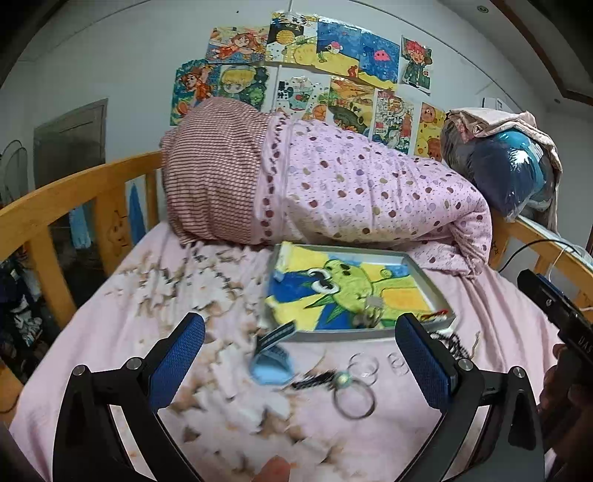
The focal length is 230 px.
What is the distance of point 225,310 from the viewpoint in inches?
13.93

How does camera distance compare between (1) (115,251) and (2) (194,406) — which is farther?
(1) (115,251)

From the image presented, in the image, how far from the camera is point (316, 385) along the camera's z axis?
259 mm

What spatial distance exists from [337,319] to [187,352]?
321mm

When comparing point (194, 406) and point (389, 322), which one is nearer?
point (194, 406)

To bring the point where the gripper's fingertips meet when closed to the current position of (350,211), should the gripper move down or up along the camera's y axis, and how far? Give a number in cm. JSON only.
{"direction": "up", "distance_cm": 11.8}

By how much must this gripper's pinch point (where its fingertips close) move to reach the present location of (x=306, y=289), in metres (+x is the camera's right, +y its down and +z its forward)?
(0.018, 0.043, 0.309)

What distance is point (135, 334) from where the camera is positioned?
0.255 meters

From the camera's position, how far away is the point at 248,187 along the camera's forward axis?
1.524 ft

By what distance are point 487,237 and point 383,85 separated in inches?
39.59

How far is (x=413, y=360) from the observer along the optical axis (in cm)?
8.2

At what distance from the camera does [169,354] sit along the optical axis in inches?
2.81

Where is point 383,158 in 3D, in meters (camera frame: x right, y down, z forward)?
(0.230, -0.248, 0.550)

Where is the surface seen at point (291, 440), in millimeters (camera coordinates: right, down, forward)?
(-7, 207, 183)

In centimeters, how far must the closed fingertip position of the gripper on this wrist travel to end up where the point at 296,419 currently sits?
17.8

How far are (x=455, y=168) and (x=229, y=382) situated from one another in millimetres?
1029

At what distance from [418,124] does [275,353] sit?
1.448 metres

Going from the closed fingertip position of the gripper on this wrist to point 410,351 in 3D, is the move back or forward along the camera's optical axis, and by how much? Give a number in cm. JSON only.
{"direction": "back", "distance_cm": 4.4}

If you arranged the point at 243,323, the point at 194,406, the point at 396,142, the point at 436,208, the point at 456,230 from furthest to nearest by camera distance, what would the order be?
1. the point at 396,142
2. the point at 456,230
3. the point at 436,208
4. the point at 243,323
5. the point at 194,406

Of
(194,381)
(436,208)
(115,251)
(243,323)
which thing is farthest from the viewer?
(436,208)

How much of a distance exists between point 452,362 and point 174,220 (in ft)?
1.918

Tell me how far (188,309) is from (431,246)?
61.8 centimetres

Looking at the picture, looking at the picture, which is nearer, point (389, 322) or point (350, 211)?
point (389, 322)

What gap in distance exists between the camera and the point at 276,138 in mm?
505

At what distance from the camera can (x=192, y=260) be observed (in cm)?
45.1

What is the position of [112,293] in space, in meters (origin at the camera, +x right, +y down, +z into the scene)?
(-0.305, 0.071, 0.278)

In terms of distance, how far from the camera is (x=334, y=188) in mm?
498
